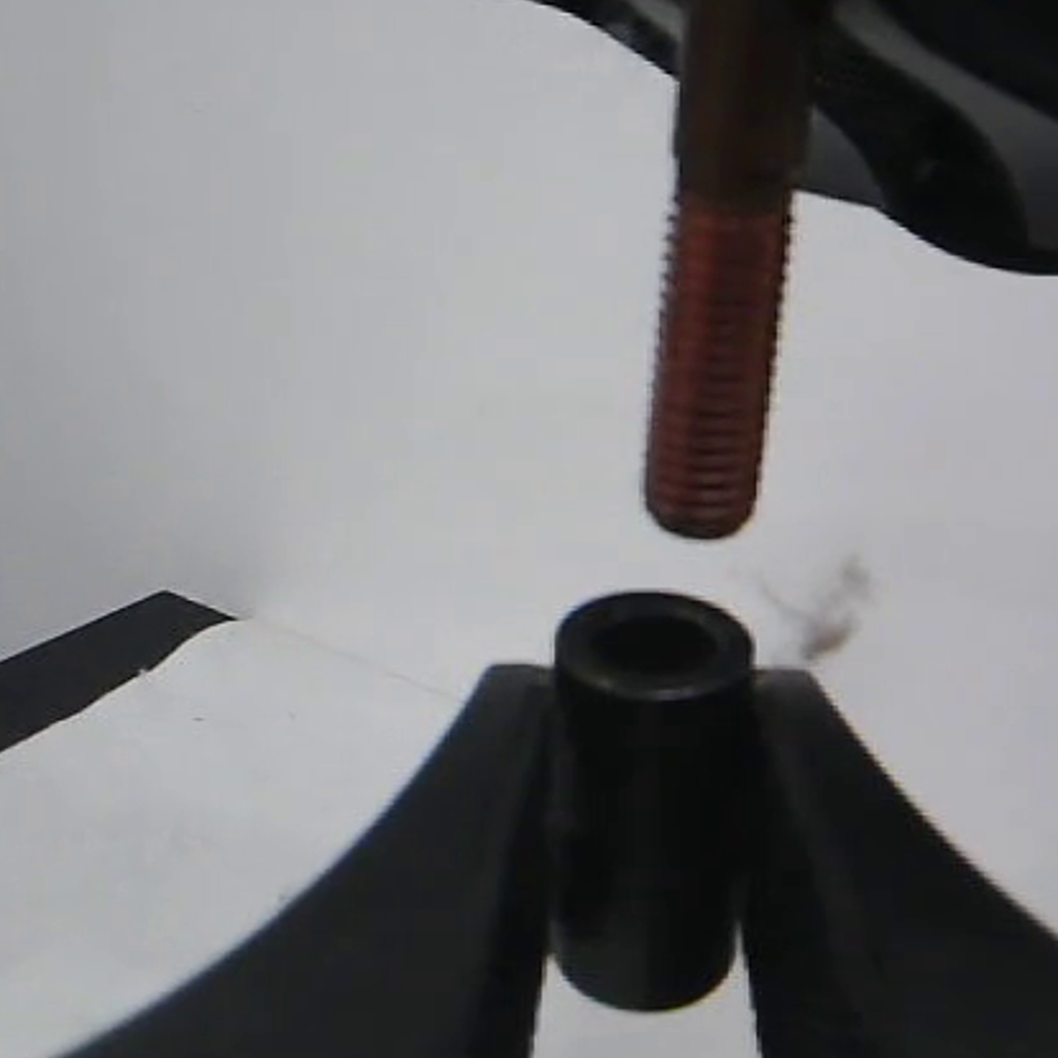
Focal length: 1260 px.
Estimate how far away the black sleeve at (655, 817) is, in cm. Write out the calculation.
Actual size ≈ 3.6 cm
Edge pixels: (652, 1011), (659, 594)
Apparent size = √((659 − 652)² + (1011 − 594)²) = 417 px
Distance from the camera = focal length × actual size / apparent size = 1260 × 3.6 / 417 = 10.9 cm
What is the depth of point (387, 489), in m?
0.816
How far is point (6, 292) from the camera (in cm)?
88.8
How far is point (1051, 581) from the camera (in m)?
0.663
